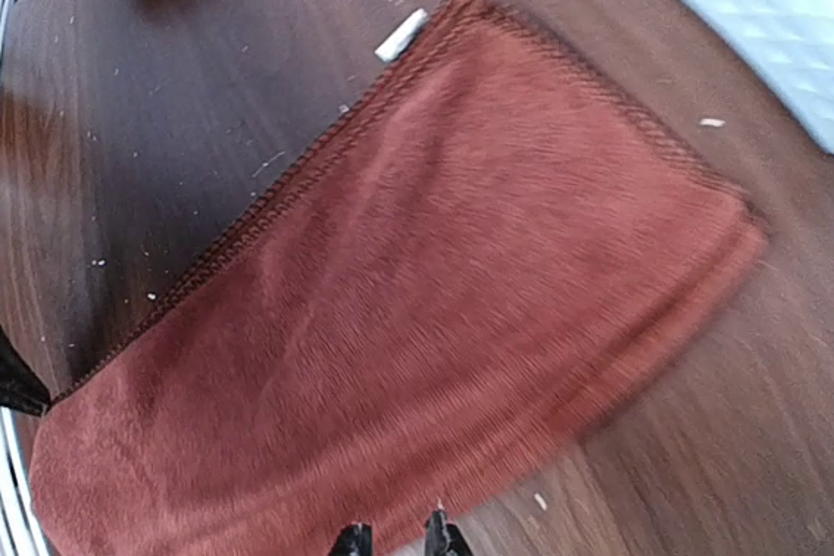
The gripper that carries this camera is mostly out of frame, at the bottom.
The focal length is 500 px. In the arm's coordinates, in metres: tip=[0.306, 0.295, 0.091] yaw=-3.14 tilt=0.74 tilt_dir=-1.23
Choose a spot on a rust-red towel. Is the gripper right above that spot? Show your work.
Rust-red towel: at (490, 253)
Spot straight below the gripper: (465, 491)
Error right in the image ~ 0.014 m
Error up in the image ~ 0.086 m
Image right, in the arm's axes = (cos(yaw), sin(yaw)) = (cos(-3.14), sin(-3.14)) = (-1.000, -0.002)
Image up, in the arm's axes = (-sin(yaw), cos(yaw)) = (0.002, -1.000)
Move = error right * image right + error up * image up = 0.014 * (-1.000, -0.002) + 0.086 * (0.002, -1.000) = (-0.014, -0.086) m
New position = tip + move = (0.306, 0.295) + (-0.014, -0.086) = (0.292, 0.209) m
Length of the move = sqrt((-0.014)**2 + (-0.086)**2) = 0.087 m
Lined up (within 0.02 m)? 0.087 >= 0.02, so no
